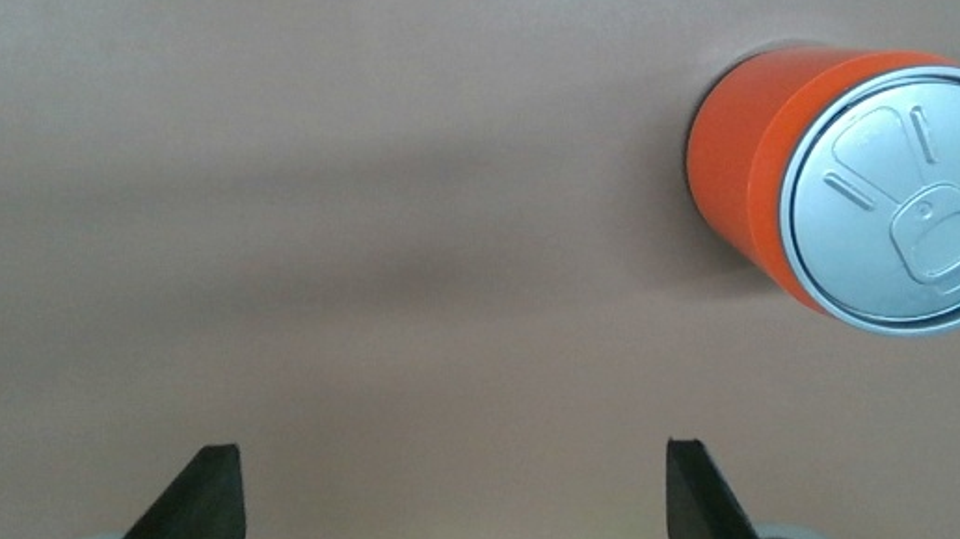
### fingers to the grey pull-tab lid located at (x=921, y=186) how far
Give it in mm.
approximately 372 millimeters

